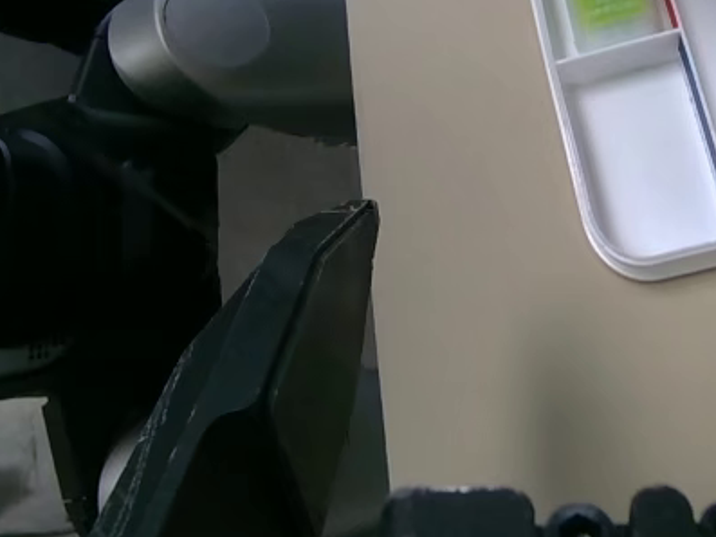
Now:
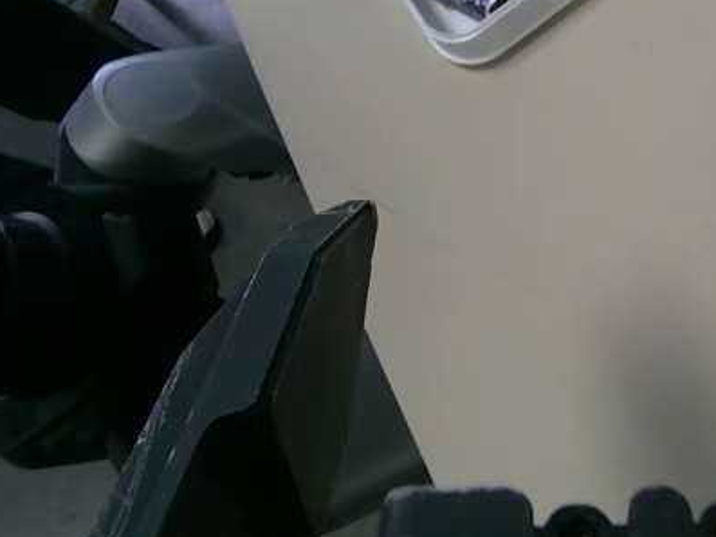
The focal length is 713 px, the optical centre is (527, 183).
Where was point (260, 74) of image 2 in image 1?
[367, 153]
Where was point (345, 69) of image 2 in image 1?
[470, 199]
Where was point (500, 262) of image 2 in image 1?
out of view
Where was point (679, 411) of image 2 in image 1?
out of view
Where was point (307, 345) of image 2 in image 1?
on the gripper
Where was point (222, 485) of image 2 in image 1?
on the gripper
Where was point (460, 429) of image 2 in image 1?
out of view
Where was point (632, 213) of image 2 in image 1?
out of view
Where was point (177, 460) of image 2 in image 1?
on the gripper
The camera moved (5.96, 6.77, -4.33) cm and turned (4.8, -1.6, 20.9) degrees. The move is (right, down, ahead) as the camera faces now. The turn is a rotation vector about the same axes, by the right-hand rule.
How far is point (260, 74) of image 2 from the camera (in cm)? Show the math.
In image 1: (367, 153)
Lens distortion: small
With the camera's turn undone = (367, 153) rotated by (-4.8, 1.6, -20.9) degrees = (397, 267)
Parallax in y = 267 - 74 = 193 px
Pixels from centre = 267 - 183 = 84 px
Depth = (focal length * move down - pixels from centre * move ahead) / parallax = (713 * 6.77 - 84 * (-4.33)) / 193 = (4827.01 - (-363.72)) / 193 = 5190.73 / 193 = 26.9 cm
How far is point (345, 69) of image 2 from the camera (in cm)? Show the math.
In image 1: (470, 199)
Lens distortion: small
With the camera's turn undone = (470, 199) rotated by (-4.8, 1.6, -20.9) degrees = (510, 273)
Parallax in y = 273 - 69 = 204 px
Pixels from centre = 273 - 183 = 90 px
Depth = (focal length * move down - pixels from centre * move ahead) / parallax = (713 * 6.77 - 90 * (-4.33)) / 204 = (4827.01 - (-389.7)) / 204 = 5216.71 / 204 = 25.6 cm
